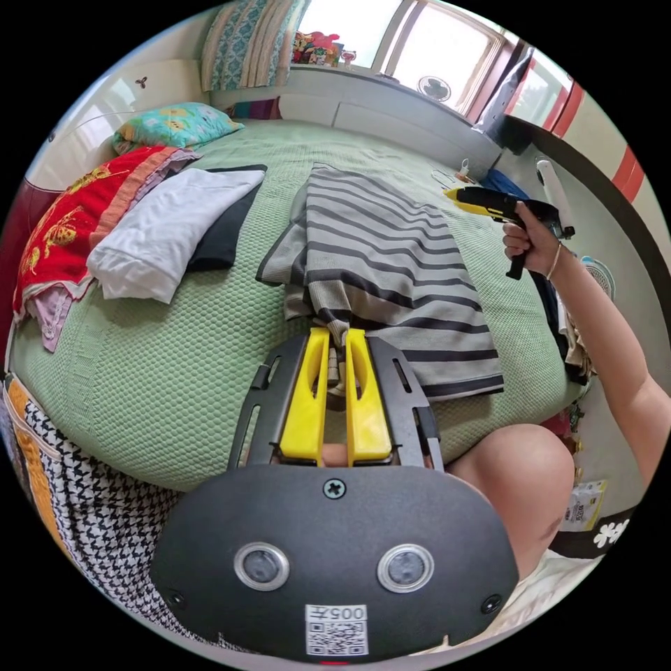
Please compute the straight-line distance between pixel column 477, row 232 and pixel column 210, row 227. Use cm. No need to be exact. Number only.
76
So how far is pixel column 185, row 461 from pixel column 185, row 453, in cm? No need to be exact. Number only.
1
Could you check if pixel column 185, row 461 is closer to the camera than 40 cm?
yes
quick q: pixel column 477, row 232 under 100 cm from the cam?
yes
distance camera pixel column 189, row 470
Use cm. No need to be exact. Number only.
16
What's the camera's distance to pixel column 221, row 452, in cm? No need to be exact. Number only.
17
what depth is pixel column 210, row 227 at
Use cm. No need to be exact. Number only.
24
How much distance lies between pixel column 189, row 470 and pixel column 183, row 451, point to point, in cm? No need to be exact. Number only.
3
